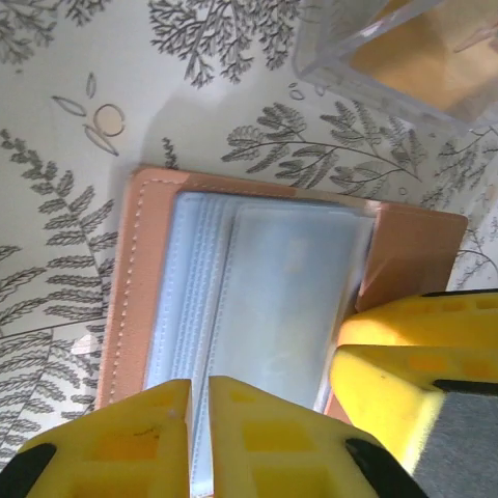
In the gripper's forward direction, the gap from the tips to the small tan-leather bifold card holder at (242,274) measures 32 mm.
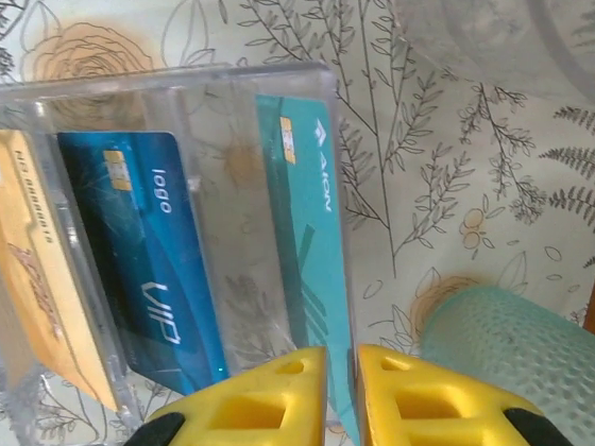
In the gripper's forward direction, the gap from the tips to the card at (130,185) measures 32 mm.
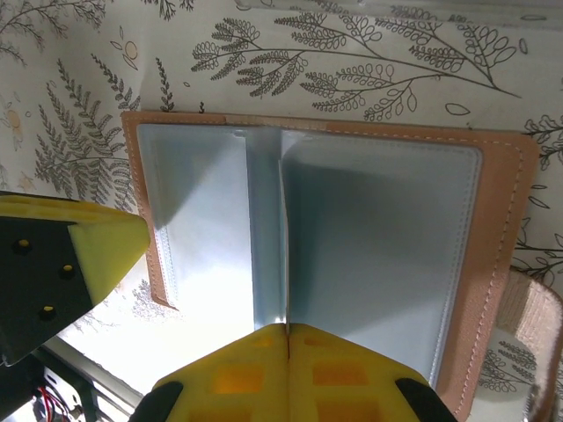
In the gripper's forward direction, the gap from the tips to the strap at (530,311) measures 10 mm.
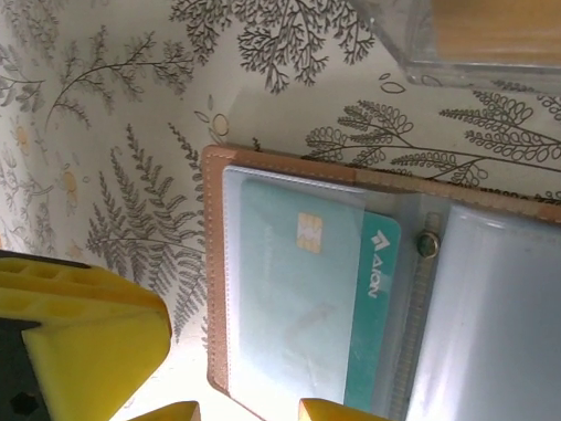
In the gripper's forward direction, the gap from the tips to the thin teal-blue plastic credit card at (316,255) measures 42 mm.
